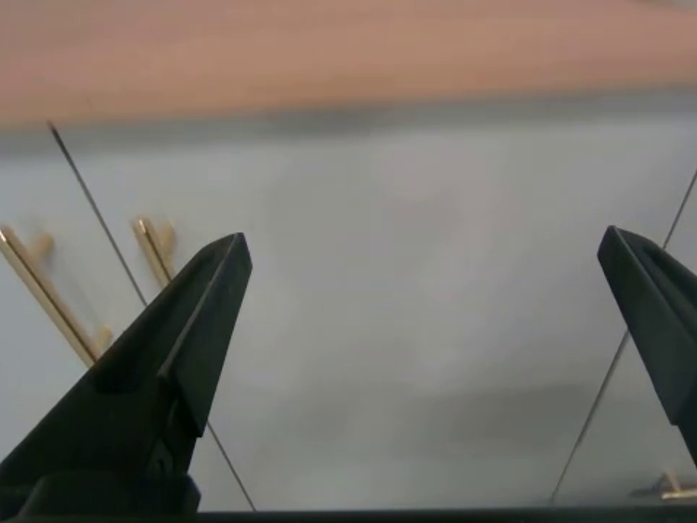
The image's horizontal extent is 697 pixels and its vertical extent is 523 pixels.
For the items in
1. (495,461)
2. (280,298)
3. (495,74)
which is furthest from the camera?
(495,461)

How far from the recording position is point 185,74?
8.85 inches

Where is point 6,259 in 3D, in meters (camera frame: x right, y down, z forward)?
(-0.203, -0.001, 0.297)

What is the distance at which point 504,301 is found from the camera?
34.2 cm

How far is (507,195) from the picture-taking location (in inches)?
10.89

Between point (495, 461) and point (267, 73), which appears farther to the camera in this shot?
point (495, 461)

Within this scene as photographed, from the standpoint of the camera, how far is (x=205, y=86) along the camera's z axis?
22.5cm

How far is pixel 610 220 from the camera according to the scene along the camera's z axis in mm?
293

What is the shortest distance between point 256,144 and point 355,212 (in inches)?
2.70

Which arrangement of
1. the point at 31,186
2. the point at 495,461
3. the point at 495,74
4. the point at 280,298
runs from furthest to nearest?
the point at 495,461
the point at 280,298
the point at 31,186
the point at 495,74

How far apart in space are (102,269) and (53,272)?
0.099 ft

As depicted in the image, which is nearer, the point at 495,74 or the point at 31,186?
the point at 495,74

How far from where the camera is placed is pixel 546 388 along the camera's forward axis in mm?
431

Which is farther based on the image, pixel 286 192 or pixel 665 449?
pixel 665 449

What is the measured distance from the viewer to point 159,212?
0.912 ft

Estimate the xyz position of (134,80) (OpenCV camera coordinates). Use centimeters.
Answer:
(-9.8, -8.3, 22.6)

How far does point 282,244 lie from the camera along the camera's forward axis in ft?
0.97

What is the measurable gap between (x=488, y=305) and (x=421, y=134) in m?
0.15

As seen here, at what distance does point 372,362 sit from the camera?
386mm

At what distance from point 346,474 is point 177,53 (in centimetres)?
46.0

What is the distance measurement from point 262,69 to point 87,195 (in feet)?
0.40

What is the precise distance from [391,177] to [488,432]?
33.9 cm

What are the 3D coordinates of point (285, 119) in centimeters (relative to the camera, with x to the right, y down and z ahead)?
(-3.1, -7.1, 24.1)
